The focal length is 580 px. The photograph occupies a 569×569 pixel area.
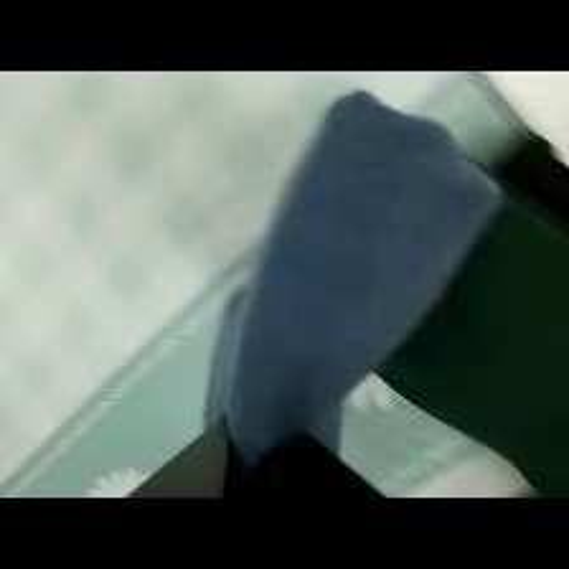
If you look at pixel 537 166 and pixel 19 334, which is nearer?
pixel 537 166

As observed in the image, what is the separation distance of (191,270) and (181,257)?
0.050 ft

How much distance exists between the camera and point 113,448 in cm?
61.0

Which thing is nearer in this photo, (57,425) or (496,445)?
(496,445)

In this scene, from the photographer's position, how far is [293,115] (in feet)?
1.580

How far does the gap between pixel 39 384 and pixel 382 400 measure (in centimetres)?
35.8

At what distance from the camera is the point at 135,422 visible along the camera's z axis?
1.946ft

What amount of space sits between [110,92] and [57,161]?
88mm

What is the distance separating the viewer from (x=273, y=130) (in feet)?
1.607

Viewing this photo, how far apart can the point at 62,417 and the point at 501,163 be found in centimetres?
48.4

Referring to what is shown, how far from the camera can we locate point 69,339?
59.8 cm

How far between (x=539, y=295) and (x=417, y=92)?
0.585 feet

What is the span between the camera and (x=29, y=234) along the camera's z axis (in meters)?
0.592

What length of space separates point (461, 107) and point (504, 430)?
24.4 centimetres

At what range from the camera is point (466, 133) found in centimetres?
44.1

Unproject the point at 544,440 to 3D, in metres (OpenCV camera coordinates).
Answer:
(0.219, 0.092, 0.431)

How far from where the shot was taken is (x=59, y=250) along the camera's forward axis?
583 millimetres

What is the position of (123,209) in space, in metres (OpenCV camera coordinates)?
(-0.117, -0.101, 0.552)

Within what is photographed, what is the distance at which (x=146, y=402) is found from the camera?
1.915 ft

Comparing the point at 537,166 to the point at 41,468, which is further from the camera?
the point at 41,468

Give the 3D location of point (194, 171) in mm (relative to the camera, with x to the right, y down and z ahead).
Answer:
(-48, -131, 525)
